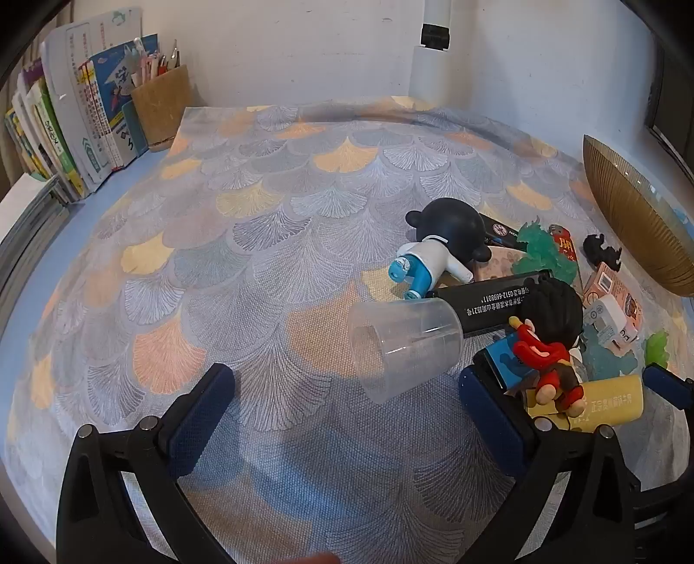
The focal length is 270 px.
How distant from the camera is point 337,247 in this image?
0.159 meters

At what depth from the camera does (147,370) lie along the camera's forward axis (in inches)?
4.27

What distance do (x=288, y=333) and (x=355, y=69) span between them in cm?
36.2

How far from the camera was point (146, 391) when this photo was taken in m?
0.101

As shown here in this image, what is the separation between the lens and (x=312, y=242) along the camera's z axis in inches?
6.34

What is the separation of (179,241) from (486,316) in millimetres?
200

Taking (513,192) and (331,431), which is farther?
(513,192)

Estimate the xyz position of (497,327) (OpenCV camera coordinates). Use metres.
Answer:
(0.082, 0.020, 0.125)

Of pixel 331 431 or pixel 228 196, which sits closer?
pixel 331 431

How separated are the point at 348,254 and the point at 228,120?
11.15 inches

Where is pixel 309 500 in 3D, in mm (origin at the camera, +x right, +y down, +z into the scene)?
(-14, 82, 80)

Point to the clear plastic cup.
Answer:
(401, 347)

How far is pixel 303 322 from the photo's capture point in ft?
0.421

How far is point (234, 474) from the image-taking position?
0.276 ft

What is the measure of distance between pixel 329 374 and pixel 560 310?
10.8 cm

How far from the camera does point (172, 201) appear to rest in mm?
199

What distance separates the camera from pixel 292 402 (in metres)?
0.105
